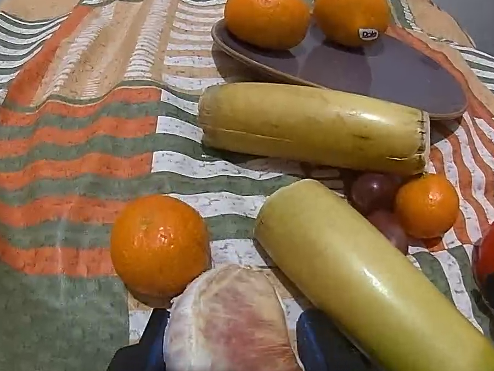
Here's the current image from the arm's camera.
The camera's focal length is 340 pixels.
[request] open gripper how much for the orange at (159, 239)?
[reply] approx. 35 millimeters
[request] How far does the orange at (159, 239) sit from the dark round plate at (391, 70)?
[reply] approx. 229 millimeters
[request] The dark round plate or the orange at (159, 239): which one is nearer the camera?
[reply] the orange
